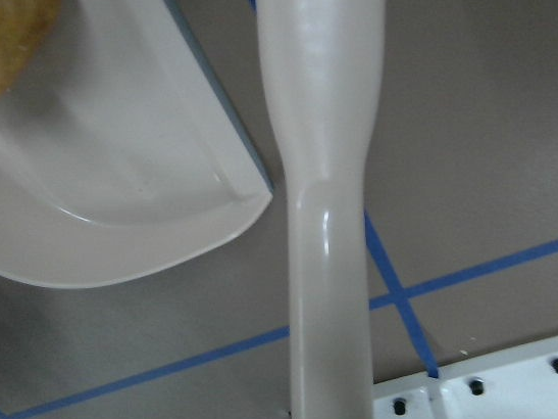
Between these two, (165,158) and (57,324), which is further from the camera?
(57,324)

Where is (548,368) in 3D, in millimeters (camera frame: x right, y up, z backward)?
(195, -115, -337)

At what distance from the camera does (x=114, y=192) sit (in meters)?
0.32

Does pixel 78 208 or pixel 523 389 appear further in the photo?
pixel 523 389

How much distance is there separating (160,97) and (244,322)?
0.18 metres

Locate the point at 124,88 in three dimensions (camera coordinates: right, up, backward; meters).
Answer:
(-0.091, 0.071, -0.280)

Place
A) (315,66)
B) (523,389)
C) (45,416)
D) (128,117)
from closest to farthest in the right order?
(315,66) < (128,117) < (523,389) < (45,416)

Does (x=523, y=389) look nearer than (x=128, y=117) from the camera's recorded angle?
No

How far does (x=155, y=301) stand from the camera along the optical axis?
36.2 cm

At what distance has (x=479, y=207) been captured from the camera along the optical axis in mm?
295

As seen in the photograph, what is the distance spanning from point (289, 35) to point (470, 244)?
0.23 meters

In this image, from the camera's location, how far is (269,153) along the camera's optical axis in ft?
0.96

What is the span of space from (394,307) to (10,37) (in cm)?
28.6

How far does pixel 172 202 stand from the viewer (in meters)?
0.32

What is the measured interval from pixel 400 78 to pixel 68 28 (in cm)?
18.8

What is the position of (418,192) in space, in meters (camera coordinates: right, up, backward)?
(0.088, 0.011, -0.295)

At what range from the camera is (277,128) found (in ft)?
0.43

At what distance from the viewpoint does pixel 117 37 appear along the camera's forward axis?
265 millimetres

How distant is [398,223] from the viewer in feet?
1.01

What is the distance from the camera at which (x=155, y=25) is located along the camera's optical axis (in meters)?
0.26

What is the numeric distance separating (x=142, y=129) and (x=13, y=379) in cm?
28.2

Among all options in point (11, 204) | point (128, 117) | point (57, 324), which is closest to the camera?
point (128, 117)

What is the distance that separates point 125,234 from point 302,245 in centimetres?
23.1
